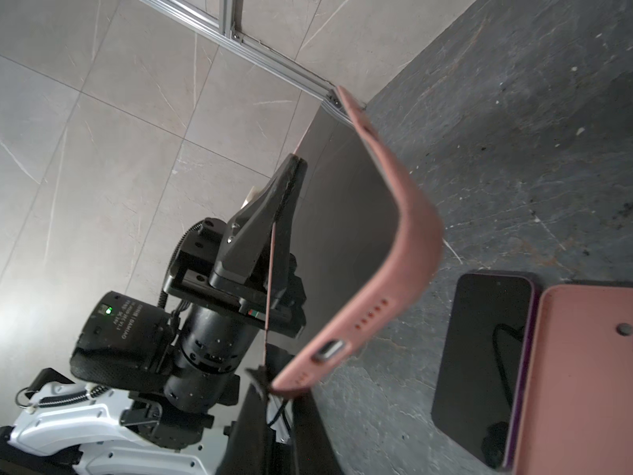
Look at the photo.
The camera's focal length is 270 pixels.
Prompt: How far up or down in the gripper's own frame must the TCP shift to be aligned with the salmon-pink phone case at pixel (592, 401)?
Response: 3.2in down

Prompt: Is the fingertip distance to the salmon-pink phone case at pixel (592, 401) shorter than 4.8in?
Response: nope

